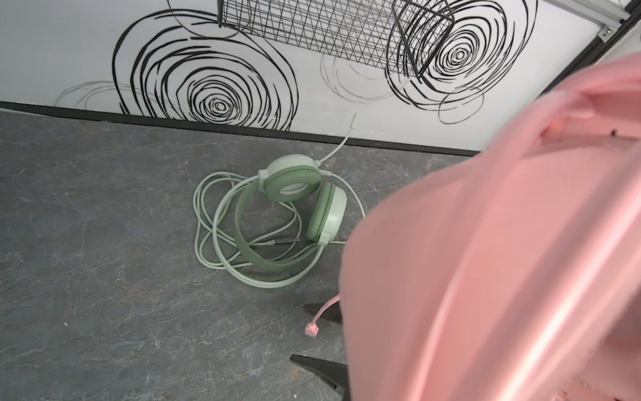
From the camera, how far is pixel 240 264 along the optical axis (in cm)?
55.1

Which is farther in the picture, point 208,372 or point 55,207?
point 55,207

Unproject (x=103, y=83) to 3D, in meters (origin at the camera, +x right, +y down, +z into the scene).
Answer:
(-0.360, -0.186, 0.622)

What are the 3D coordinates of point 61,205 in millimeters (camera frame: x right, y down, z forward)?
(-368, 8, 536)

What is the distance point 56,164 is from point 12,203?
7.5cm

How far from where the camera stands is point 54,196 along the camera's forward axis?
53.9 cm

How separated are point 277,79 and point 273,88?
2.1 cm

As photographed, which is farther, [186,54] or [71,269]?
[186,54]

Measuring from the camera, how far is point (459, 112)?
0.794 metres

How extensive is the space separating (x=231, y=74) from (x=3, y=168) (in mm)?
351

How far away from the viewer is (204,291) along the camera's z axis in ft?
1.709

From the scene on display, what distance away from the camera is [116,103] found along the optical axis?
2.145ft

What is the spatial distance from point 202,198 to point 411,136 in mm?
531

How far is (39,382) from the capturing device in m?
0.427

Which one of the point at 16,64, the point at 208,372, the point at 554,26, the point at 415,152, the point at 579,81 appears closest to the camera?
the point at 579,81

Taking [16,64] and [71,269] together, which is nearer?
[71,269]

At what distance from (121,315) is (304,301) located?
0.249m

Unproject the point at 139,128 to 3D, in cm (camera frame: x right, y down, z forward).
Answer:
(-31.2, -11.8, 63.5)

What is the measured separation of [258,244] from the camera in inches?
22.71

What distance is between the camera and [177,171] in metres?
0.611

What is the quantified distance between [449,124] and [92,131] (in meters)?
0.751

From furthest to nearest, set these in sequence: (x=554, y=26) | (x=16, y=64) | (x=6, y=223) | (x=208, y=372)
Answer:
(x=554, y=26)
(x=16, y=64)
(x=6, y=223)
(x=208, y=372)

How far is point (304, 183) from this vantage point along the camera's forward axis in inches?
23.74
